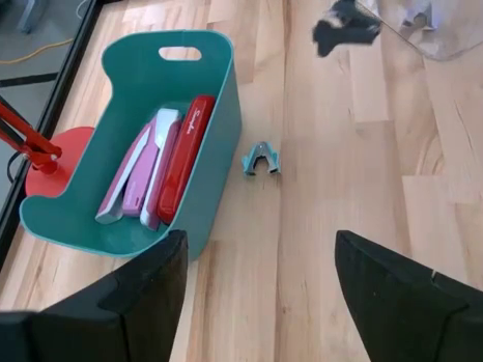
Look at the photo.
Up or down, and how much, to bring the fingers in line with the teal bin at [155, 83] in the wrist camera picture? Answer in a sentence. In the gripper frame, the vertical correction needed to align with the teal bin is 35 mm up.
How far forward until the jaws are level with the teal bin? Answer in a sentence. Moving straight along its axis, the tool tip reaches the level of the teal bin after 399 mm.
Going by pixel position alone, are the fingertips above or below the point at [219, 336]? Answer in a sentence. In the image, the fingertips are above the point at [219, 336].
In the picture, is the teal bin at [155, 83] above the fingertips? Yes.
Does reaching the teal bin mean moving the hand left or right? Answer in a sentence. The lateral correction needed for the teal bin is to the left.
